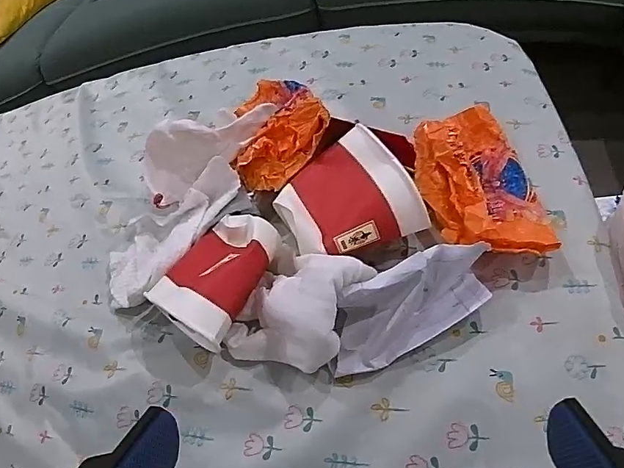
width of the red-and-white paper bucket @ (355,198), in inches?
3.3in
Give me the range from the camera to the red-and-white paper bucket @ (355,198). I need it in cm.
29.1cm
